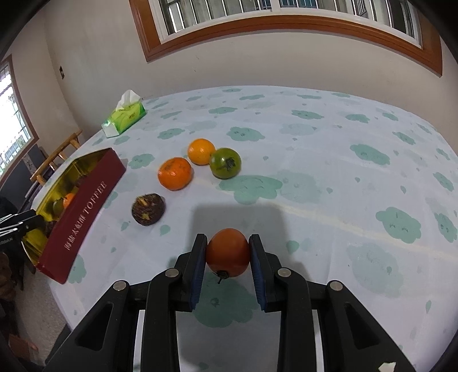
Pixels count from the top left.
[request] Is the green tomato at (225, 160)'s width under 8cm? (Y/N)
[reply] Y
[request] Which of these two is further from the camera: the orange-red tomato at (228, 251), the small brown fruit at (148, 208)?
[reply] the small brown fruit
